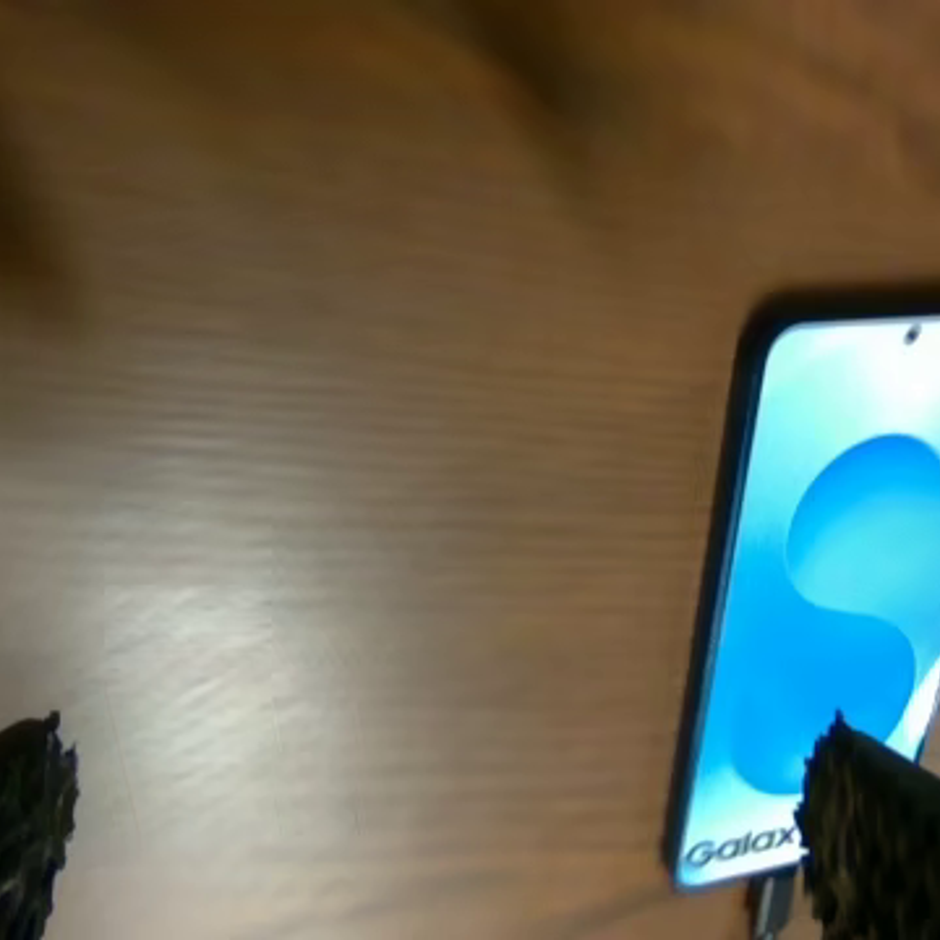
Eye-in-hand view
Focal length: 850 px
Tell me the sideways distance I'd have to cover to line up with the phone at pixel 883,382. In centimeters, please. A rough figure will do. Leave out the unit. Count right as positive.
+10
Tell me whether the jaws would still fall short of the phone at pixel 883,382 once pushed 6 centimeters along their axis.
yep
